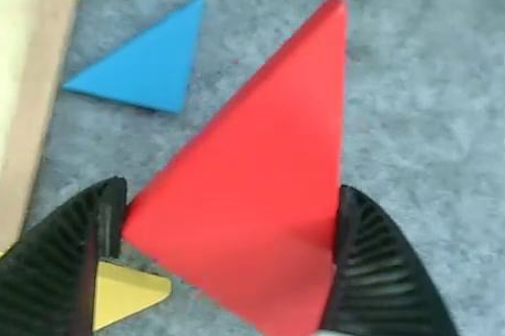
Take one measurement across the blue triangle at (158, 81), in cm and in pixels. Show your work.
True span ≈ 2.5 cm
Edge pixels: (131, 39), (178, 111)
Apparent span = √((178 − 131)² + (111 − 39)²) = 86 px
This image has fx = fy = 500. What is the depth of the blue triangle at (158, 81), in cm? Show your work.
Depth = focal length × true span / apparent span = 500 × 2.5 / 86 = 14.5 cm
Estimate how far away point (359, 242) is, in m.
0.10
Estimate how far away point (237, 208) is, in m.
0.11
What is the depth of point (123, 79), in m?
0.14
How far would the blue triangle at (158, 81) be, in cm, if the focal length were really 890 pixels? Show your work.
Depth = focal length × true span / apparent span = 890 × 2.5 / 86 = 25.9 cm
